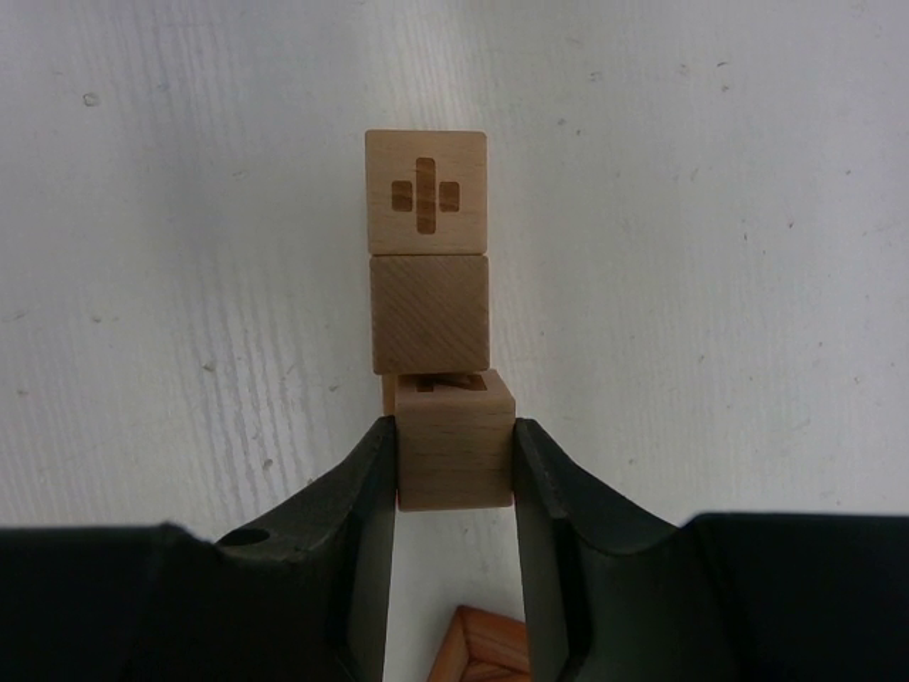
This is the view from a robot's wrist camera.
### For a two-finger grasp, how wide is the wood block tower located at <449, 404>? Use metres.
0.029 m.

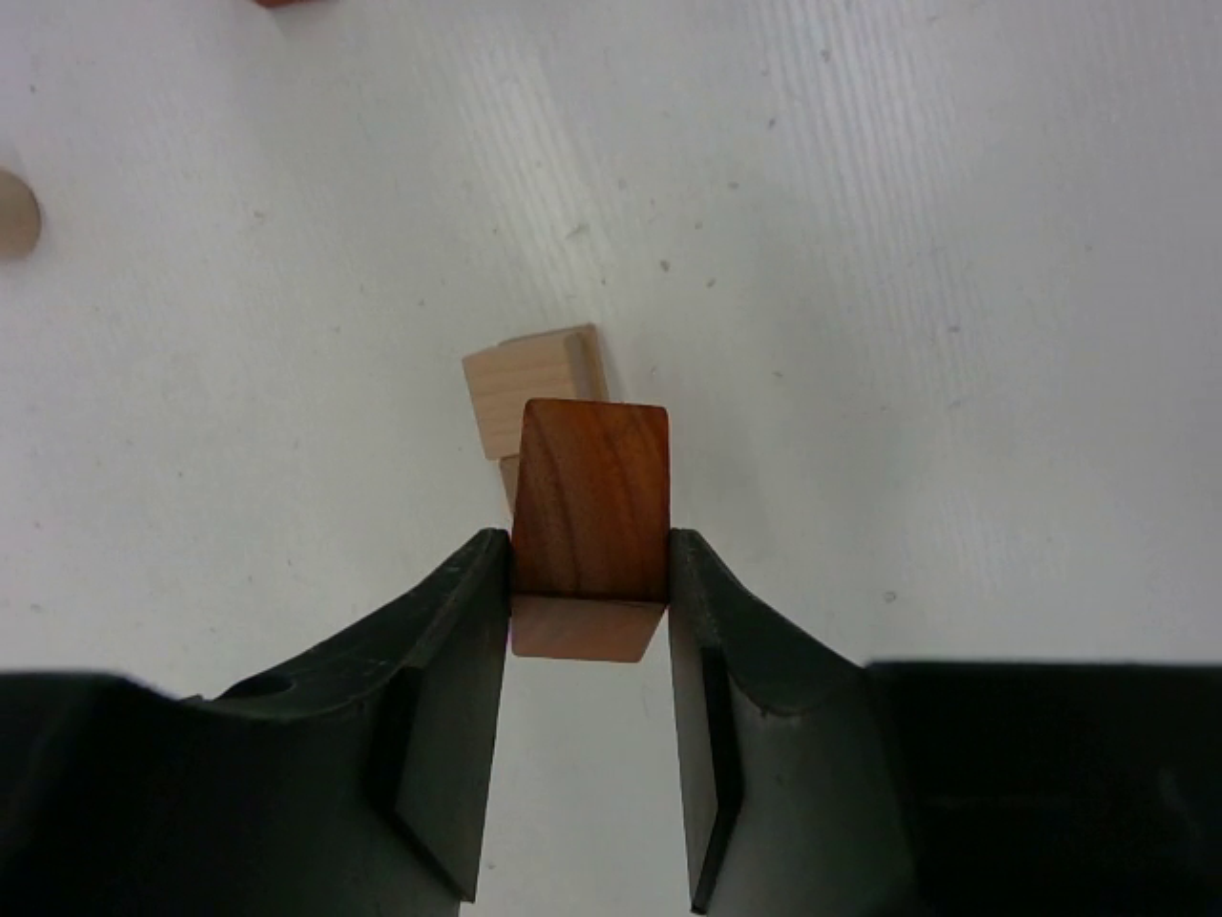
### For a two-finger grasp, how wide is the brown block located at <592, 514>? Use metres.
0.031 m.

